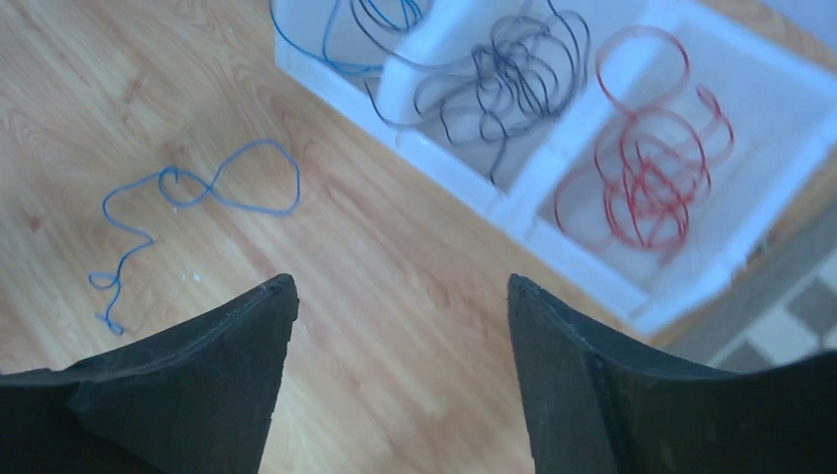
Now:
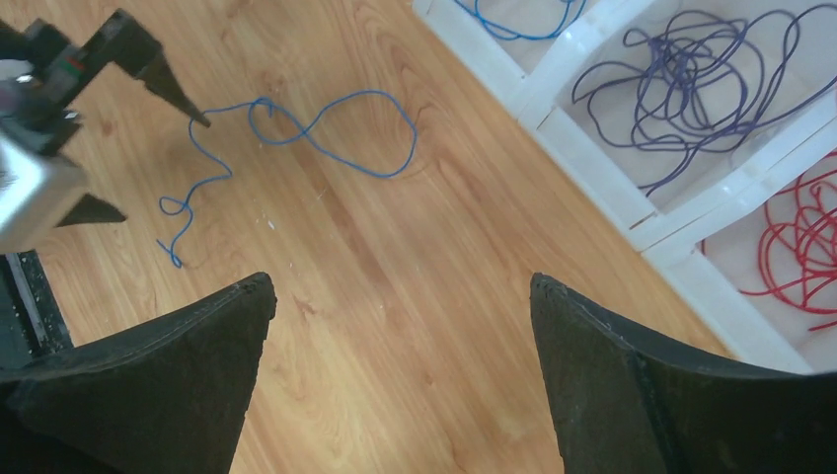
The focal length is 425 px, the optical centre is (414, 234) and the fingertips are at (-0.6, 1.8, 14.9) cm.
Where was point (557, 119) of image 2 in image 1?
[408, 134]
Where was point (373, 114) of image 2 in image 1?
[266, 161]
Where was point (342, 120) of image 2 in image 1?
[240, 172]
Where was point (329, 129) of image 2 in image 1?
[231, 182]
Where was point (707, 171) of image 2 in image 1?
[532, 151]
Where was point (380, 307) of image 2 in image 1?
[303, 328]
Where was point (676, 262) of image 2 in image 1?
[528, 232]
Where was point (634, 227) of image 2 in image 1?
[490, 211]
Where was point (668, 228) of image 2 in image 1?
[512, 205]
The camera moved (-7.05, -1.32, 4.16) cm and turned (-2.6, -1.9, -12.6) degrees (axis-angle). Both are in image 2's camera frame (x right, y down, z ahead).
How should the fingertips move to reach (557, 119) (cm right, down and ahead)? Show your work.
Match in image 1: (408, 134)
Lens distortion: small
Corrected for the turn = (408, 134) rotated by (2.6, 1.9, 12.6) degrees = (446, 116)
Disparity in x = 446 - 557 = -111 px
Pixels from centre = 446 - 414 = 32 px
Depth = (focal length * move right - pixels from centre * move ahead) / disparity = (425 * (-7.05) - 32 * 4.16) / (-111) = (-2996.25 - 133.12) / (-111) = -3129.37 / (-111) = 28.2 cm
Right of the camera = (x - centre x) * depth / focal length = (557 - 414) * 28.2 / 425 = 9.5 cm
Down from the camera = (y - centre y) * depth / focal length = (119 - 234) * 28.2 / 425 = -7.6 cm
From the fingertips = (right, down, depth) - fingertips = (9.5, -7.6, 28.2) - (-0.6, 1.8, 14.9) = (10.1, -9.4, 13.3) cm
Would closing now pinch that exact spot? no
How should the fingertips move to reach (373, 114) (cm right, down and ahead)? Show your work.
Match in image 1: (266, 161)
Lens distortion: small
Corrected for the turn = (266, 161) rotated by (2.6, 1.9, 12.6) degrees = (302, 113)
Disparity in x = 302 - 373 = -71 px
Pixels from centre = 302 - 414 = -112 px
Depth = (focal length * move right - pixels from centre * move ahead) / disparity = (425 * (-7.05) - (-112) * 4.16) / (-71) = (-2996.25 - (-465.92)) / (-71) = -2530.33 / (-71) = 35.6 cm
Right of the camera = (x - centre x) * depth / focal length = (373 - 414) * 35.6 / 425 = -3.4 cm
Down from the camera = (y - centre y) * depth / focal length = (114 - 234) * 35.6 / 425 = -10.1 cm
From the fingertips = (right, down, depth) - fingertips = (-3.4, -10.1, 35.6) - (-0.6, 1.8, 14.9) = (-2.8, -11.9, 20.7) cm
Would closing now pinch that exact spot? no
